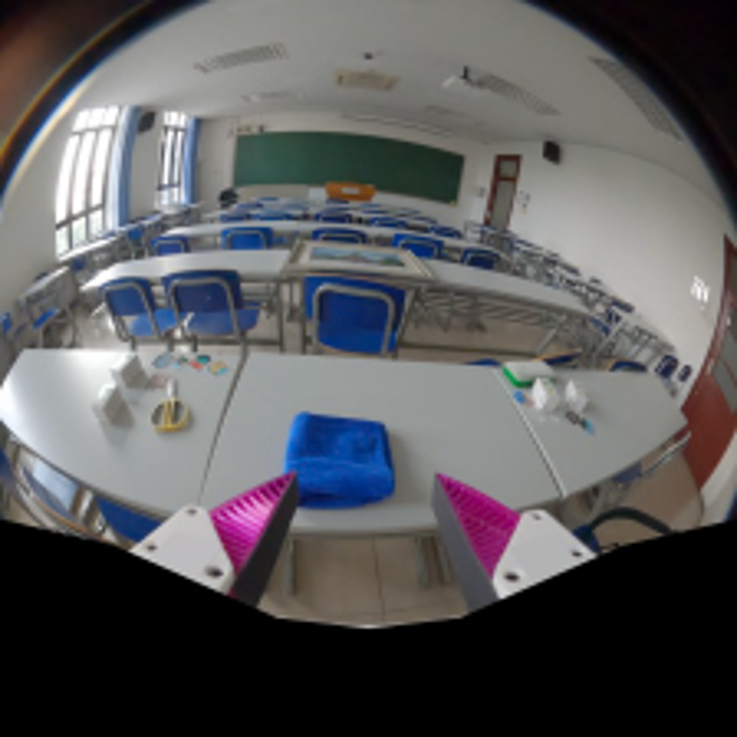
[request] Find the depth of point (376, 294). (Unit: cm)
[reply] about 100.5 centimeters
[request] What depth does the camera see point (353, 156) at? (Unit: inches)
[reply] about 210.8 inches
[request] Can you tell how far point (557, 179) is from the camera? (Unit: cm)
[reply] about 347.2 centimeters
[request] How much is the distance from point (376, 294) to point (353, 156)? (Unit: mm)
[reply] about 6375 millimeters
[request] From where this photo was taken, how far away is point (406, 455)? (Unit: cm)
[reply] about 45.9 centimeters
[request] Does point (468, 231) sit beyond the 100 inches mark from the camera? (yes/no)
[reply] yes
